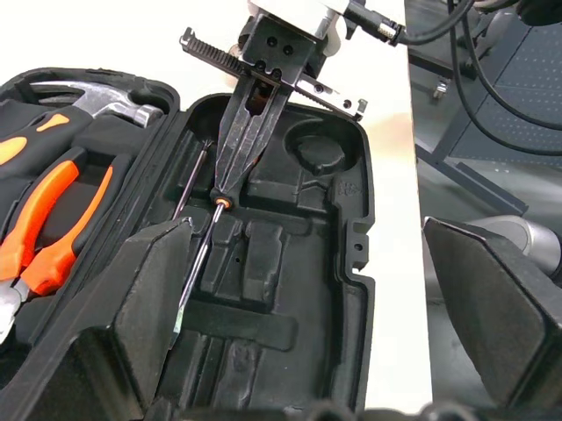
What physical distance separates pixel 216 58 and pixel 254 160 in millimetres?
65

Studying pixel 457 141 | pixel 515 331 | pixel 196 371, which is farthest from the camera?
pixel 457 141

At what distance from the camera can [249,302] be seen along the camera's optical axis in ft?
0.624

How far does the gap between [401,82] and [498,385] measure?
0.343m

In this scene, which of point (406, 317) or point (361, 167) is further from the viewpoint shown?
point (361, 167)

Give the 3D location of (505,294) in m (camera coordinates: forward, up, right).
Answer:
(0.068, -0.017, 0.045)

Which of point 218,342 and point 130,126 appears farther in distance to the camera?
point 130,126

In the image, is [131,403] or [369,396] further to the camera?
[369,396]

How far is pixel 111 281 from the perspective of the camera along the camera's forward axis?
0.066m

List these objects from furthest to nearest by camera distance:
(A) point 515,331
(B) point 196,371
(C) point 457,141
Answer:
1. (C) point 457,141
2. (B) point 196,371
3. (A) point 515,331

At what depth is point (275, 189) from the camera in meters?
0.232

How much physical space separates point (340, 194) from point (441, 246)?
136 mm

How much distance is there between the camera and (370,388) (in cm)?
17.8

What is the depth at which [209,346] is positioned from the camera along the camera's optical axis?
0.178 meters

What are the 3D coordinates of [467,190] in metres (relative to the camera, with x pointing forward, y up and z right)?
(1.135, 0.067, 0.616)

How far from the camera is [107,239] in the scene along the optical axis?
0.636 feet

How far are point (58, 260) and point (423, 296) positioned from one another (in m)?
0.211

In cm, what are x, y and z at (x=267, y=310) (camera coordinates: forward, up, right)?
(19.3, -5.5, -0.7)

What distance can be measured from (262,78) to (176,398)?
17.6 cm

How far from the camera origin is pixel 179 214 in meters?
0.214

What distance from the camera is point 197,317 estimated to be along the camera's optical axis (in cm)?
18.8

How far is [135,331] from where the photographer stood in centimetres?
6.5
